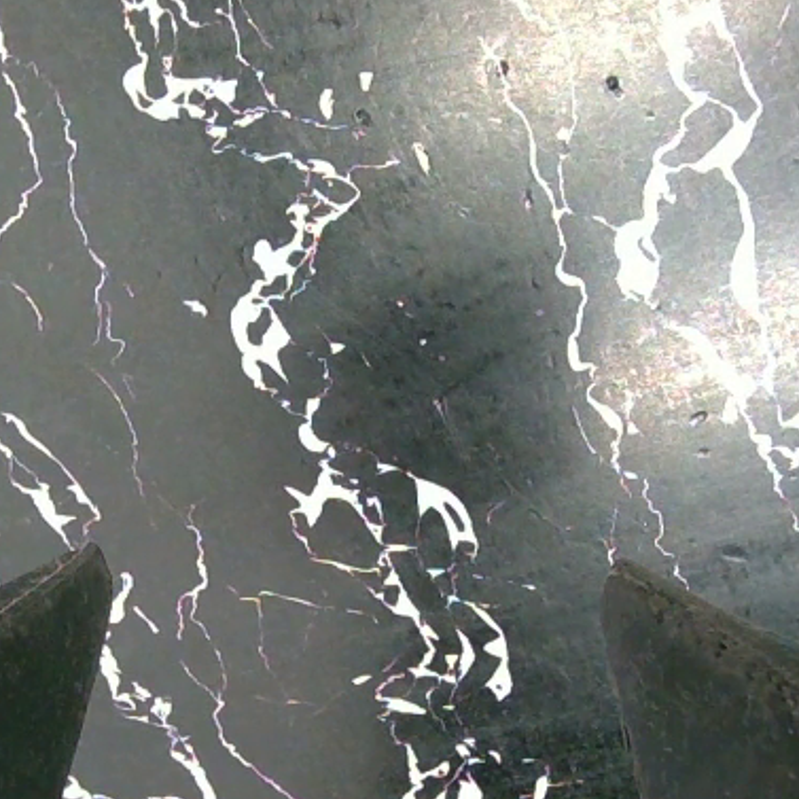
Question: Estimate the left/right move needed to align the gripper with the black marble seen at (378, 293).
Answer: Right 6 mm.

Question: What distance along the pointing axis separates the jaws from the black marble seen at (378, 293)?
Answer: 104 mm.

